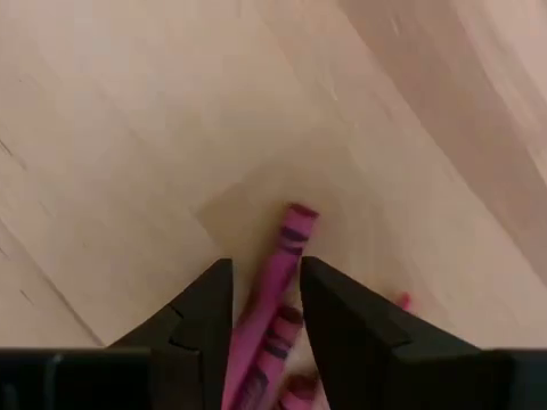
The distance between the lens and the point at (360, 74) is 10.6cm.
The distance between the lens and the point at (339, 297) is 7.9cm.
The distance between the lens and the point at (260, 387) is 11.0cm.
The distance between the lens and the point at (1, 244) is 9.7cm.
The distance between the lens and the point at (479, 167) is 11.5cm.
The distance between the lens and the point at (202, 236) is 10.6cm.
